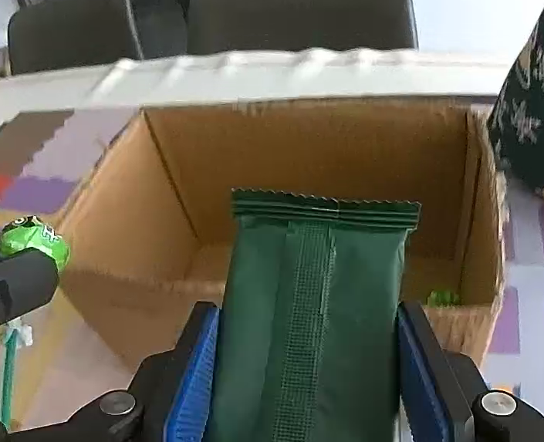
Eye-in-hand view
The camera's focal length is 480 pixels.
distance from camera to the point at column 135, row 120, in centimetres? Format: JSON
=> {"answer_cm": 31.9}
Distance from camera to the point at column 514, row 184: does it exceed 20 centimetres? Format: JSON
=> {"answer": true}
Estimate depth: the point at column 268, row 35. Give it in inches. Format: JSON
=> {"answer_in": 27.6}
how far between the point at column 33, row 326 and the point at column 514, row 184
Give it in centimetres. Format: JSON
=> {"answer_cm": 46.9}
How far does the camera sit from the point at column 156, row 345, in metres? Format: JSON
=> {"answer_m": 0.267}
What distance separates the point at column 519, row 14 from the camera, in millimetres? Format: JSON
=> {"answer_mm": 1171}
